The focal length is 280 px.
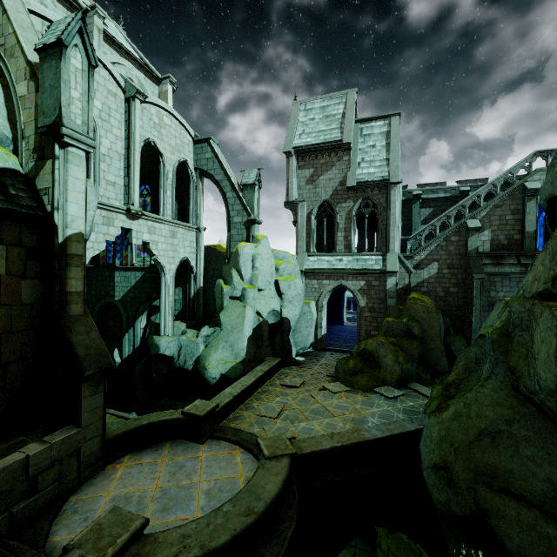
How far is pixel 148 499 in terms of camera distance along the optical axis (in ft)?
23.3

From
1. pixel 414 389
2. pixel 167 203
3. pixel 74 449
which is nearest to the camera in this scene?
pixel 74 449

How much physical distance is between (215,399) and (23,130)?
432 inches

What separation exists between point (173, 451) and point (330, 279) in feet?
50.9

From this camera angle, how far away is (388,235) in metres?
20.5

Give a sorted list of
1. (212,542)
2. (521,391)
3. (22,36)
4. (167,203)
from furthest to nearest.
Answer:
(167,203)
(22,36)
(521,391)
(212,542)

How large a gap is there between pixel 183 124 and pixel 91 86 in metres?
11.8

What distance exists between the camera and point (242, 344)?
15.9 metres

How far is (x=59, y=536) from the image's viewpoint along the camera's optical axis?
6078 millimetres

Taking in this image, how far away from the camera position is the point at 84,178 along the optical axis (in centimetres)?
824

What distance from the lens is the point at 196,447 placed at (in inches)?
365

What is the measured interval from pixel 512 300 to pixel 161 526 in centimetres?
983

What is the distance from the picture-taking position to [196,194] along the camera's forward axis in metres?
20.2

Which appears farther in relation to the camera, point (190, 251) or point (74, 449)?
point (190, 251)

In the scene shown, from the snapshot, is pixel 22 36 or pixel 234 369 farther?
pixel 234 369

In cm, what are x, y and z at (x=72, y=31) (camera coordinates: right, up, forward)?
(-567, 679, 767)

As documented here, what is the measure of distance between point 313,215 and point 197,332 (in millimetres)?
12674

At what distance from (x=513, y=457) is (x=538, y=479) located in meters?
0.48

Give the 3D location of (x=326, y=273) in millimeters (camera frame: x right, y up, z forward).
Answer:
(3745, 371, 21594)

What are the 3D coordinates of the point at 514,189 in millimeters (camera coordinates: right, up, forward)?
(15736, 5941, 18547)

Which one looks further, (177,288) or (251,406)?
(177,288)

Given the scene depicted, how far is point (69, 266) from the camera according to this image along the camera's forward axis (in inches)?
310

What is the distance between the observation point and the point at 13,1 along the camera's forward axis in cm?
902
